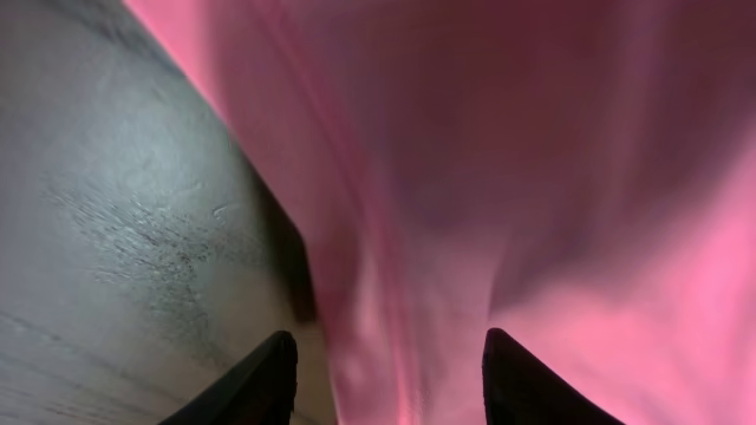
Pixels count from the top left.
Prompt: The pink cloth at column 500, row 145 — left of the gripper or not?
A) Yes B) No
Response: B

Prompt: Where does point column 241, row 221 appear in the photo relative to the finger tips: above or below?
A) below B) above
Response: B

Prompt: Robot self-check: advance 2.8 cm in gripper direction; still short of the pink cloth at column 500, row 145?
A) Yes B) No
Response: B

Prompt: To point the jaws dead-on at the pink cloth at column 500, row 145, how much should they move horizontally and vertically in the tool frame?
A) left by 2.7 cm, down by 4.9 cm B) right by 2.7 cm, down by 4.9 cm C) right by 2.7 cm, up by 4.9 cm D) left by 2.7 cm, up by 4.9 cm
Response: C

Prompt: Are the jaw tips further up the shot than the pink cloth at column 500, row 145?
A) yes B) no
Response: B

